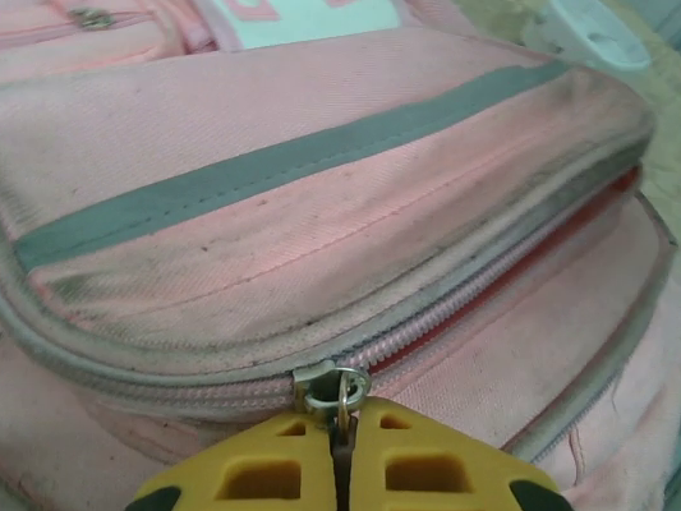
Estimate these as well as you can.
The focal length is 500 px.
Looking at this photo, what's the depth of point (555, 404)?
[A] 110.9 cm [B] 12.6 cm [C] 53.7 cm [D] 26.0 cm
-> B
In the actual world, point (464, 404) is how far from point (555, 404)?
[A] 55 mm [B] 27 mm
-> B
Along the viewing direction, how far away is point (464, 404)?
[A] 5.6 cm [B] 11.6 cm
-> B
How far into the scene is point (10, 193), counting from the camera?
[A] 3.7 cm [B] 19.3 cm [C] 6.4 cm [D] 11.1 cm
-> D
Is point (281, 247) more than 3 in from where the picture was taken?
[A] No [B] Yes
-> B
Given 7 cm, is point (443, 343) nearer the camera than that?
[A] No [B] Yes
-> A
